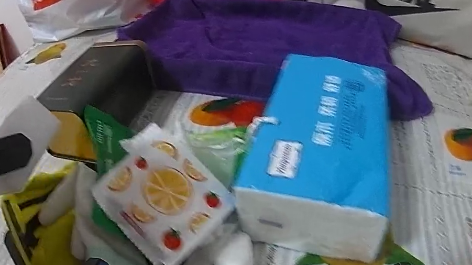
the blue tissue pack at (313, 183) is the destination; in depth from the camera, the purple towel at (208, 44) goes closer
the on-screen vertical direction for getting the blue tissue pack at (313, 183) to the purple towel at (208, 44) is up
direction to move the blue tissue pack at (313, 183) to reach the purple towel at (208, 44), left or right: left
